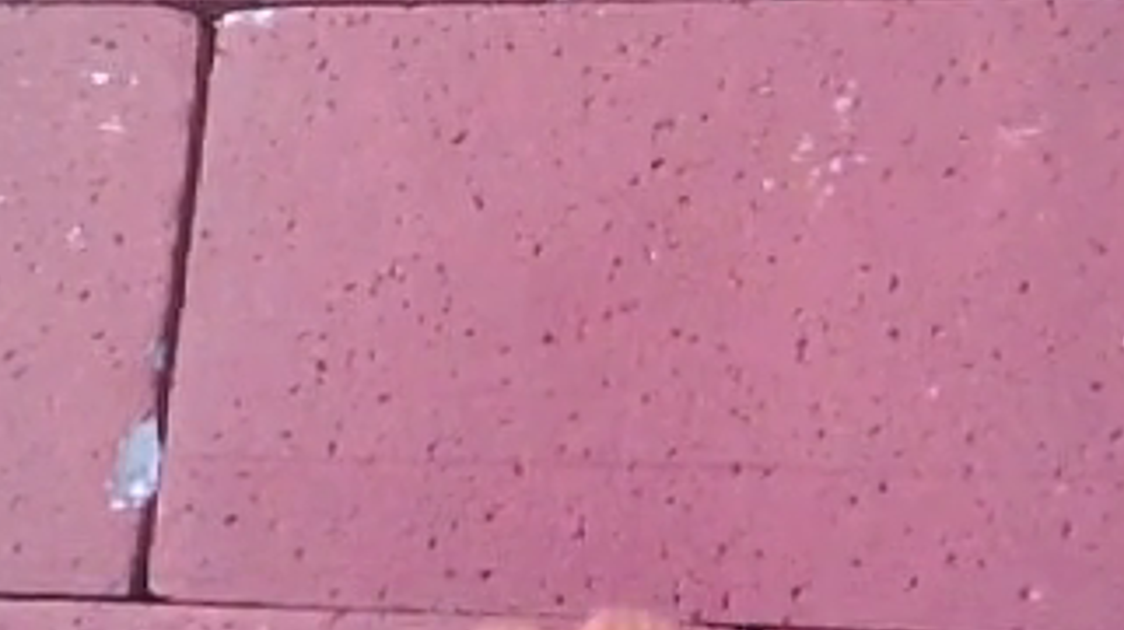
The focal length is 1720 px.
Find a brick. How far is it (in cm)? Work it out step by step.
Pixel: (1041, 320)
Endpoints: (836, 5), (836, 624)
Size in pixels = 624 − 5 = 619 px
Real size ≈ 11.7 cm
Distance = focal length × real size ÷ size in pixels = 1720 × 11.7 ÷ 619 = 32.5 cm
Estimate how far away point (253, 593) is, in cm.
31.5
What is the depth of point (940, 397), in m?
0.308
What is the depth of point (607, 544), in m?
0.309
